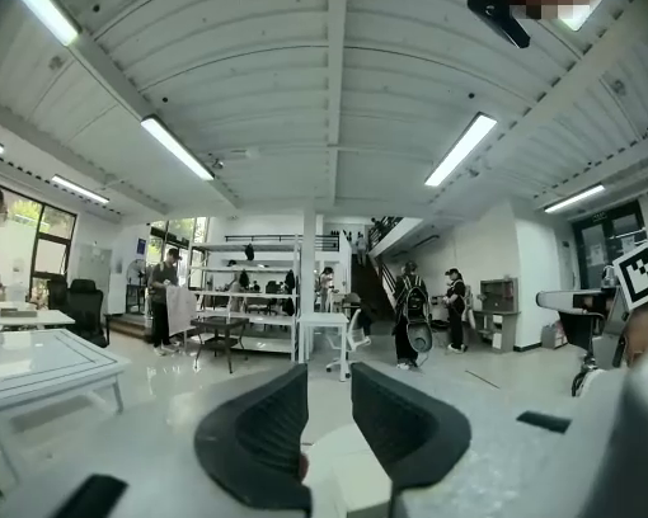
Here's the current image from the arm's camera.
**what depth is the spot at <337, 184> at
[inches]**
123.6 in

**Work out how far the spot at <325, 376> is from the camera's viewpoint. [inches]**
84.8 in

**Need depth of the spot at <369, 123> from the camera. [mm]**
1850 mm

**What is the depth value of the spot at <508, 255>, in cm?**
280.0 cm

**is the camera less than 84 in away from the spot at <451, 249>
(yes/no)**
no

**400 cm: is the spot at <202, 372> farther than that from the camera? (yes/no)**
no

